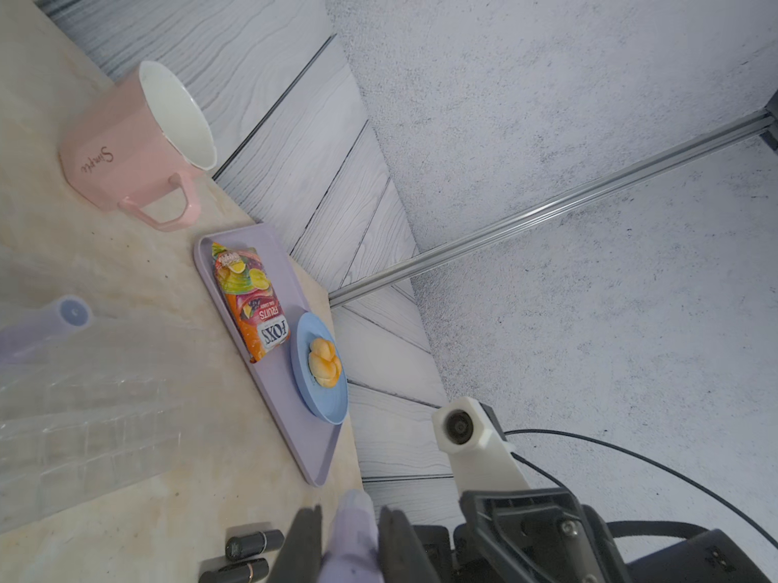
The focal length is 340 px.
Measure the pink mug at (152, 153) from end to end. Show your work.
Actual size ≈ 12.2 cm
Edges: (99, 208), (198, 108)
Size in pixels = √((198 − 99)² + (208 − 108)²) = 141 px
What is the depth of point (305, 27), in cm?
42.4
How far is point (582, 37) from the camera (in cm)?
51.7
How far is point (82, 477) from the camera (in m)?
0.23
